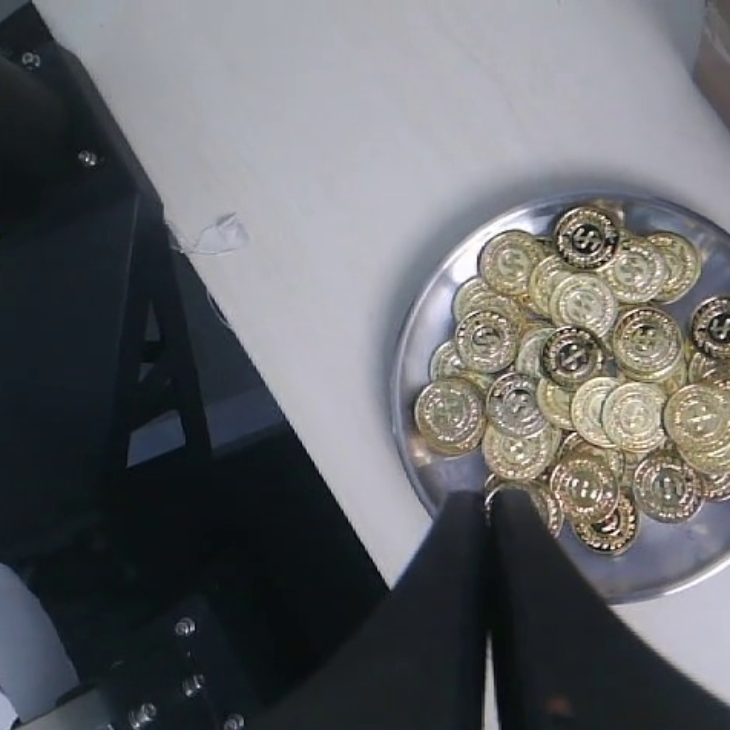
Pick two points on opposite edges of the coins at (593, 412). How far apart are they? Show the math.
Real size ≈ 3.2 cm
Edges: (591, 441), (596, 377)
Size in pixels = √((596 − 591)² + (441 − 377)²) = 64 px
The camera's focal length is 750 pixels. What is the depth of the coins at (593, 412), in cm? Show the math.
Distance from the camera = focal length × real size ÷ size in pixels = 750 × 3.2 ÷ 64 = 37.5 cm
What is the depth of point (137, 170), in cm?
43.5
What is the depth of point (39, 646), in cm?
36.4
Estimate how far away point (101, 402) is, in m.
0.429
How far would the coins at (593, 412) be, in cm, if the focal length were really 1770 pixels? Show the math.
Distance from the camera = focal length × real size ÷ size in pixels = 1770 × 3.2 ÷ 64 = 88.5 cm
